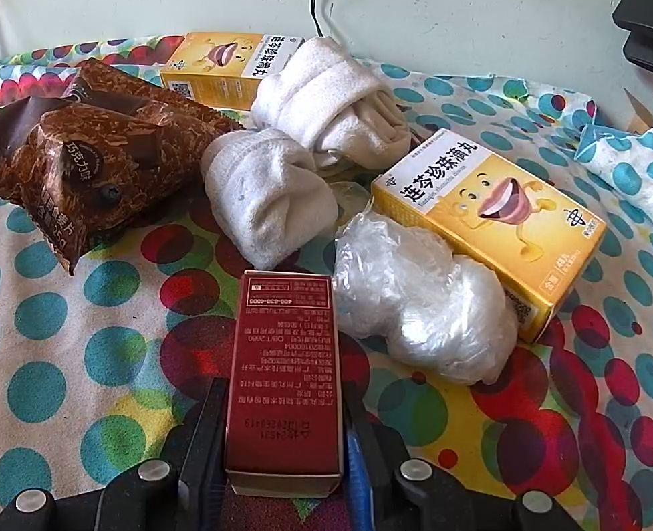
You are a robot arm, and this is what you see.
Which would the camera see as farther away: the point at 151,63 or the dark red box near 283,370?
The point at 151,63, it's more distant.
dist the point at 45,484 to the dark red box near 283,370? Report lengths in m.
Around 0.088 m.
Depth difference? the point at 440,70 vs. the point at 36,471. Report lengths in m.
My estimate is 0.232 m.
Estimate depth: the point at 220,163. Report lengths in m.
Around 0.148 m.
